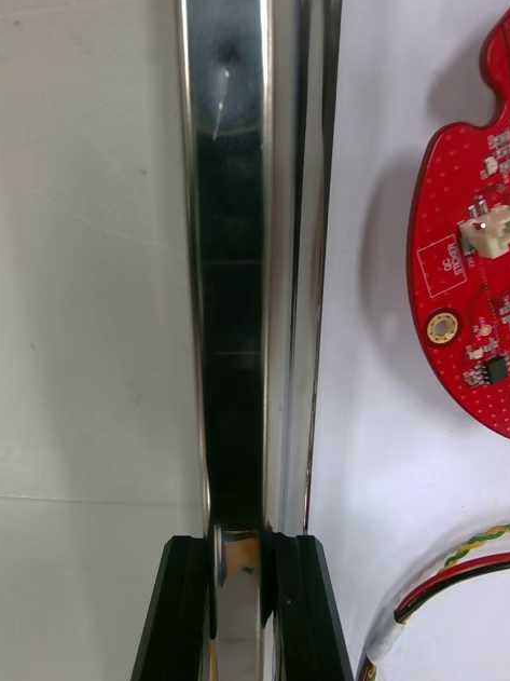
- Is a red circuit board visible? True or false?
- True.
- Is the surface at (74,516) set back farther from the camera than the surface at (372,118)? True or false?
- True.
